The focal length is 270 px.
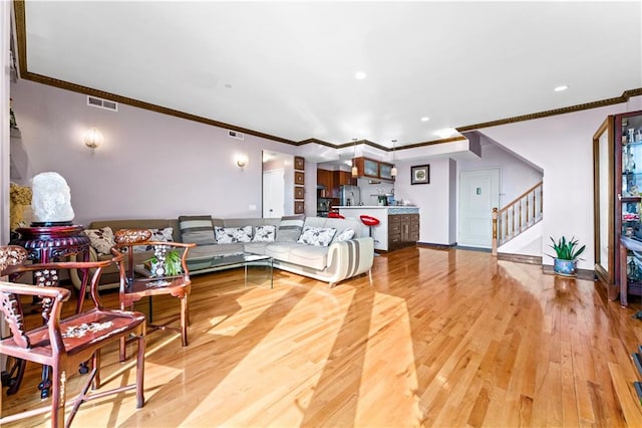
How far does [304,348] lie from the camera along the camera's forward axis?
2049 mm

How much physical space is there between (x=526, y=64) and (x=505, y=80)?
1.26 ft

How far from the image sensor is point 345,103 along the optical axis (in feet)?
13.7

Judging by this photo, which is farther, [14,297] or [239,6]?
[239,6]

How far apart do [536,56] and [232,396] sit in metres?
4.19

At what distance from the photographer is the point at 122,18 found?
7.56 ft

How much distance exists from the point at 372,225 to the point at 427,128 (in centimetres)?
246

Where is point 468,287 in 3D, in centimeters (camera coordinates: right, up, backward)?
(200, -100, -359)

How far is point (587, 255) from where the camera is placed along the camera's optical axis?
417 centimetres

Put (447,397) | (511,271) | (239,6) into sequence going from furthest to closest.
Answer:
(511,271) → (239,6) → (447,397)

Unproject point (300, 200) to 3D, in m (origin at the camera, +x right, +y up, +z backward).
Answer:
(-0.51, 0.34, -6.60)

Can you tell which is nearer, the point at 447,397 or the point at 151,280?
the point at 447,397

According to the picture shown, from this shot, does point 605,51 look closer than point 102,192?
Yes

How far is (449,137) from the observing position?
608 cm

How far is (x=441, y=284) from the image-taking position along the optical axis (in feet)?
12.3

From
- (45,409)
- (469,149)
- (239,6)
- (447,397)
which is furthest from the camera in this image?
(469,149)

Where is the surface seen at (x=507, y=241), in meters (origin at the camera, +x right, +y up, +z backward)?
(4.09, -0.61, -5.82)

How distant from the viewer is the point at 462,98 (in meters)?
3.99

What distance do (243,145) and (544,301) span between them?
549cm

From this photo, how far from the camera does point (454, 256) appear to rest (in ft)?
19.1

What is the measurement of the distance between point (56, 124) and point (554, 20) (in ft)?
18.7

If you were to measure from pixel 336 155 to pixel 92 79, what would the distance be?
479 cm

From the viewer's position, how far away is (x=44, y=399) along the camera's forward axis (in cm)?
150
